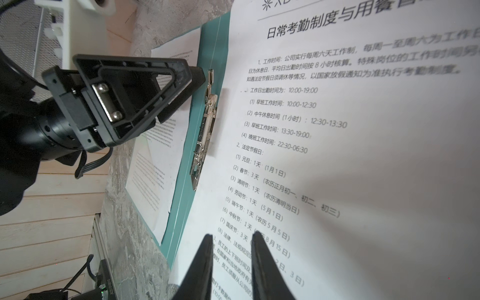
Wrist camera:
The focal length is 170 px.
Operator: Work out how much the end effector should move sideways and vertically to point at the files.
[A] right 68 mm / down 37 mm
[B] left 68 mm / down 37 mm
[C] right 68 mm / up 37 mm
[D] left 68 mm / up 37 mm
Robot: C
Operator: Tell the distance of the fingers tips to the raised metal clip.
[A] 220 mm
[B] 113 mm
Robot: B
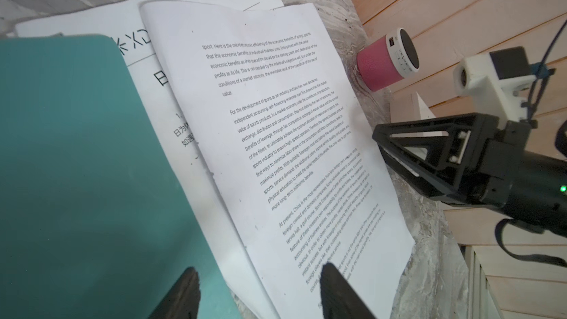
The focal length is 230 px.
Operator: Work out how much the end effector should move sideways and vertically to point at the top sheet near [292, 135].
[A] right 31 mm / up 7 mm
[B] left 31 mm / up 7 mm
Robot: A
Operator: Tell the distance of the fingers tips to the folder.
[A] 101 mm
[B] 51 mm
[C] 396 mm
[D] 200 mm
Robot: A
